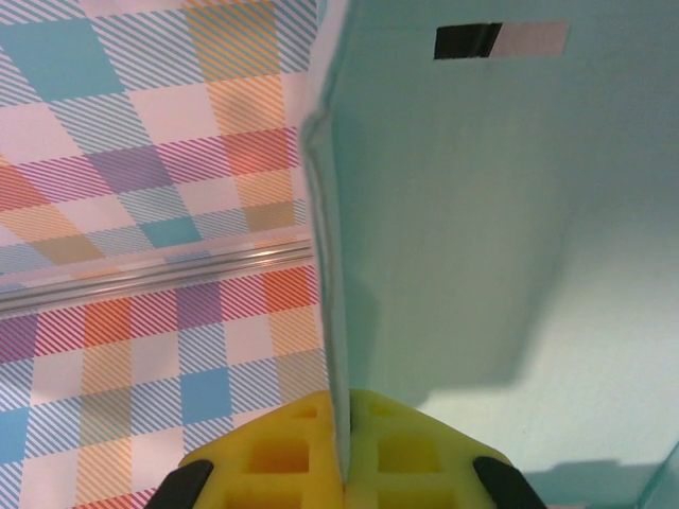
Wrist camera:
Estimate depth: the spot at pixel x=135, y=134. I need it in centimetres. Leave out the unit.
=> 52.3
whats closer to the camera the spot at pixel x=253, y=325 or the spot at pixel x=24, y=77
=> spot at pixel x=24, y=77
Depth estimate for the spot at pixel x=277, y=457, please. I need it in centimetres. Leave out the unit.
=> 7.2
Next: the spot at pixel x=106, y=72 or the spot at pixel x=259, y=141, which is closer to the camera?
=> spot at pixel x=106, y=72
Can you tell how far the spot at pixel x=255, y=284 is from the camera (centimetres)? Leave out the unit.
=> 84.7
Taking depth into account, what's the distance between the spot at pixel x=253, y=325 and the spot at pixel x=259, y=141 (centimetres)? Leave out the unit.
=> 37.7
